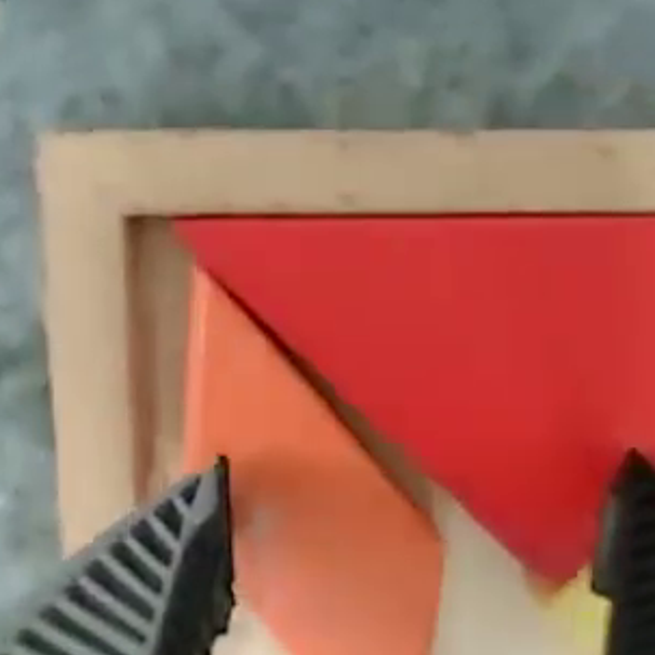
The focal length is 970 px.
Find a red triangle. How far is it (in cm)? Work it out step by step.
Pixel: (524, 346)
Edges: (567, 215), (567, 576)
Apparent size = 576 - 215 = 361 px
Actual size ~ 4.8 cm
Depth = focal length * actual size / apparent size = 970 * 4.8 / 361 = 12.9 cm
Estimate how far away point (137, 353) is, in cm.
12.3
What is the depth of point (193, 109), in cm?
12.4
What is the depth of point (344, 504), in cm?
12.7
